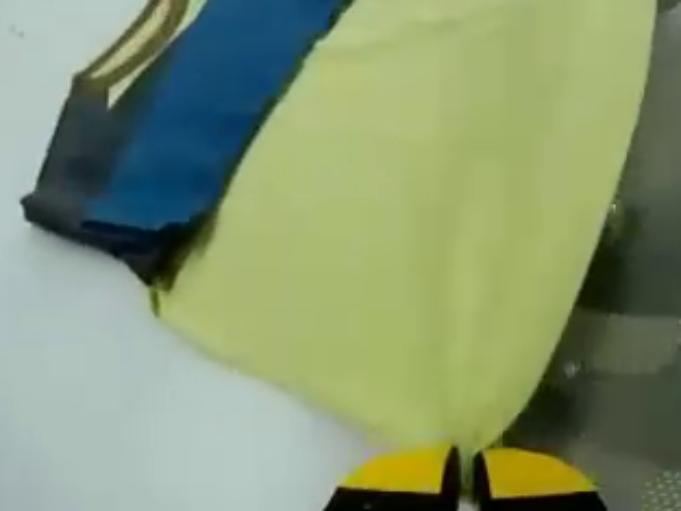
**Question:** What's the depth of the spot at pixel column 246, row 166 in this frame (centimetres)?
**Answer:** The camera is 27.9 cm from the spot at pixel column 246, row 166.

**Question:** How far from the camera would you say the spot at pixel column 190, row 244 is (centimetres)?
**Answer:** I'd say 26.6 cm.

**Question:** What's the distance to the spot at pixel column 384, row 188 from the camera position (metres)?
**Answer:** Depth: 0.252 m.

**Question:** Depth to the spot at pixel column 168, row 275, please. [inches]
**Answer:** About 10.3 in from the camera.

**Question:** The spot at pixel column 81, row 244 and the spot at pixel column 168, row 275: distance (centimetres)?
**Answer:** That's roughly 8.2 cm.

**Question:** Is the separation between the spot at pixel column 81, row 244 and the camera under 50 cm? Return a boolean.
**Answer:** true

